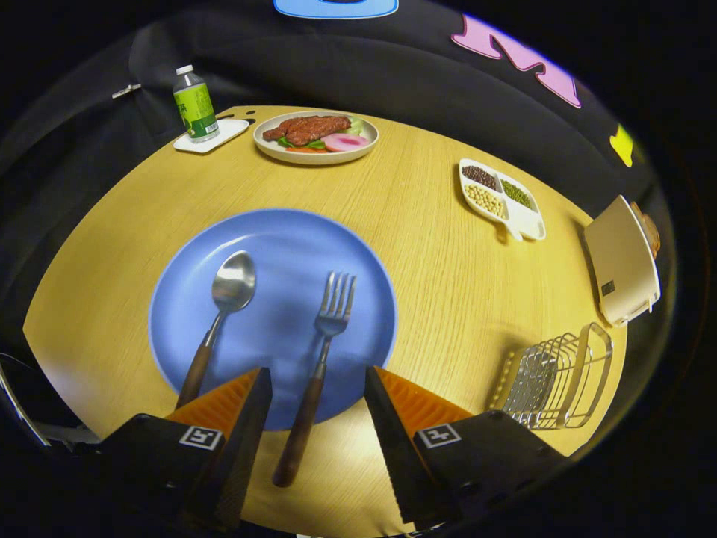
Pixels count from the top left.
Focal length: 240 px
> Work out how far the blue plate seen at (285, 247) is from the camera's viewpoint. A rough figure will do. Answer in a sentence.
The distance between the camera and the blue plate seen at (285, 247) comes out to 23 centimeters.
> What is the distance between the camera and the fork seen at (319, 359)? A rough figure will do. Answer in a sentence.
The fork seen at (319, 359) sits 17 centimeters from the camera.
> how far away is the blue plate seen at (285, 247) from the spoon seen at (225, 307)
A rough figure will do. Answer in a sentence.
Taking depth into account, the spoon seen at (225, 307) and the blue plate seen at (285, 247) are 9 centimeters apart.
> What's the range from the camera to the spoon seen at (225, 307)? A rough figure will do. Answer in a sentence.
From the lens, the spoon seen at (225, 307) is about 18 centimeters away.
> How long would a straight line from the fork seen at (319, 359) to pixel (520, 354) be? A rough figure will do. Answer in a sentence.
distance from the fork seen at (319, 359) to pixel (520, 354) is roughly 19 centimeters
> What's the depth to pixel (426, 355)? A rough figure will do. Answer in a sentence.
Pixel (426, 355) has a depth from the camera of 20 centimeters.
